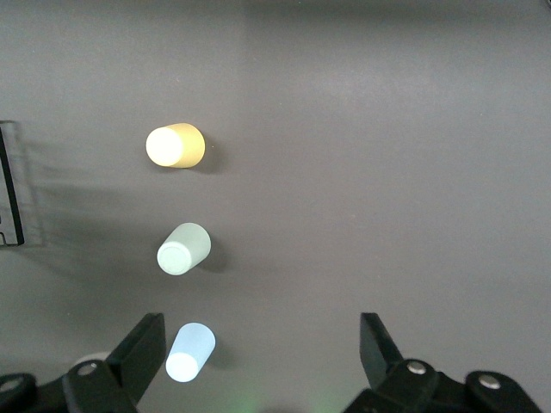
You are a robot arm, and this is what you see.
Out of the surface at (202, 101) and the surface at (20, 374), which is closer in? The surface at (20, 374).
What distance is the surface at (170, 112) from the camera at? 56.2 cm.
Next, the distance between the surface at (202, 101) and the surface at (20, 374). 50.9 cm.
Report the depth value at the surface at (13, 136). 58.5 cm.
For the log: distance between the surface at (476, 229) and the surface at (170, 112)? 56.4 cm.
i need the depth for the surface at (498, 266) 58.7 cm.
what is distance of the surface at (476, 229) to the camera 57.5 cm.
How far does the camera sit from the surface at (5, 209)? 61.2 cm.
